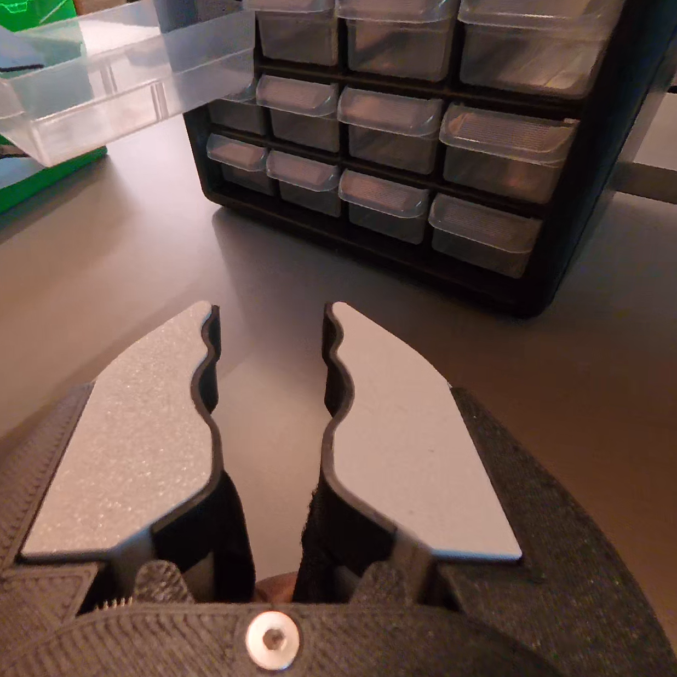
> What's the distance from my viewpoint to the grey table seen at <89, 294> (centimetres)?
~29.1 cm
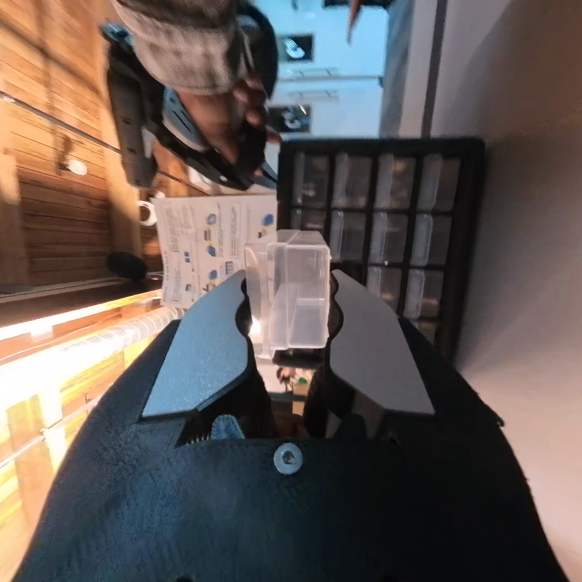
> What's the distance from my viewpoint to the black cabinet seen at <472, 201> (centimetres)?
~25.4 cm
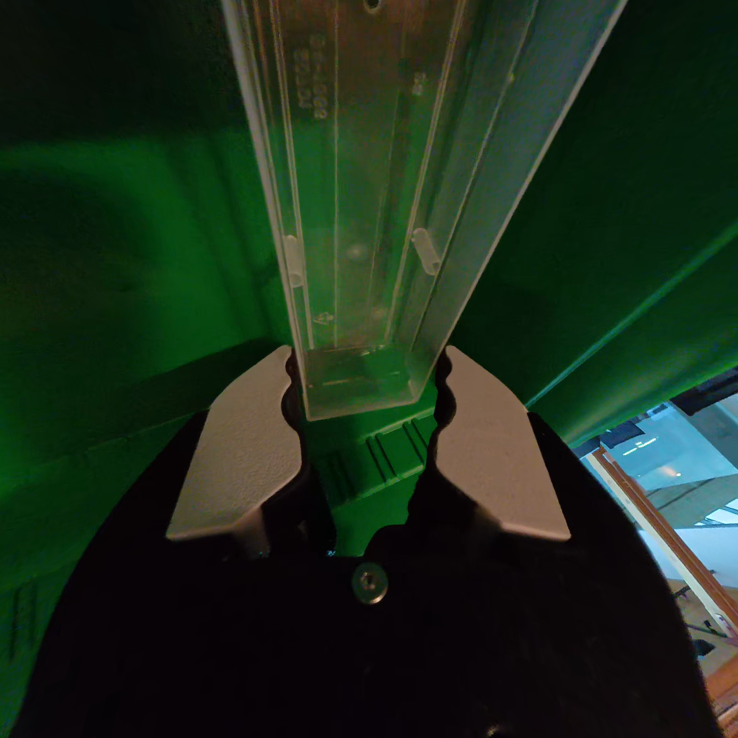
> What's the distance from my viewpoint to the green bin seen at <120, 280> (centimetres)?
~9.6 cm
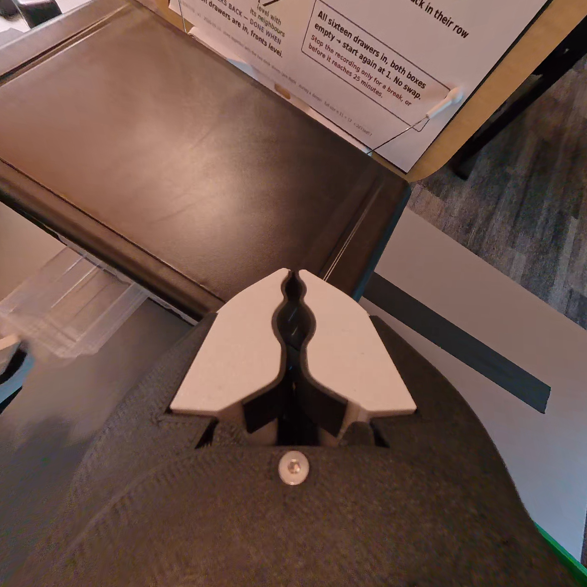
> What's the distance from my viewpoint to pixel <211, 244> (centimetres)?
~14.2 cm
